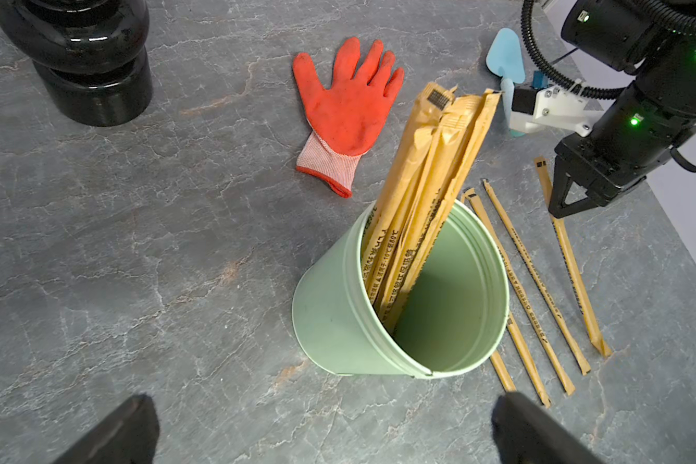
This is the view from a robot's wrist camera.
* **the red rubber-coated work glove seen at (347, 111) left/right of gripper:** Right.
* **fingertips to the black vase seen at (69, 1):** Left: 0.17 meters, up: 0.10 meters, forward: 0.21 meters.
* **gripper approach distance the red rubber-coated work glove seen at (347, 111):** 0.37 meters.
